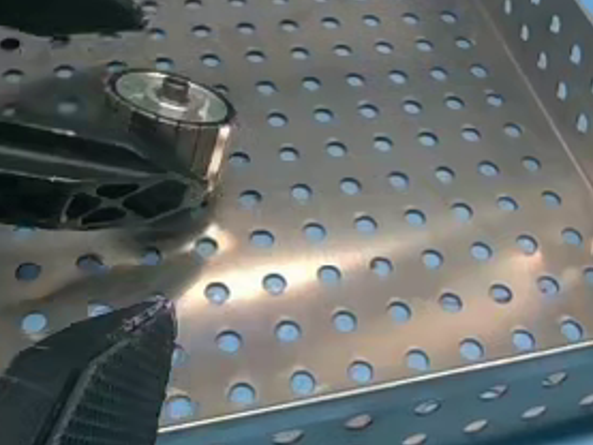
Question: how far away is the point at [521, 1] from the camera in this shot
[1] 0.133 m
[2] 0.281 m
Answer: 2

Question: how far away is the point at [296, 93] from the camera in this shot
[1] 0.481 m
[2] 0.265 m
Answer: 2

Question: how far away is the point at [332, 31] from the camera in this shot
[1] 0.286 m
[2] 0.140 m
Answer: 1

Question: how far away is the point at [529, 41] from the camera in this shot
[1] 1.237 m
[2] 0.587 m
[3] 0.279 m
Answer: 3

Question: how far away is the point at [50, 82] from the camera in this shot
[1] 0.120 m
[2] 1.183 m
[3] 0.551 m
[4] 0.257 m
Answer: 4

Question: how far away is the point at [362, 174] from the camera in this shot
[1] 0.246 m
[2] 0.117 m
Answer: 1

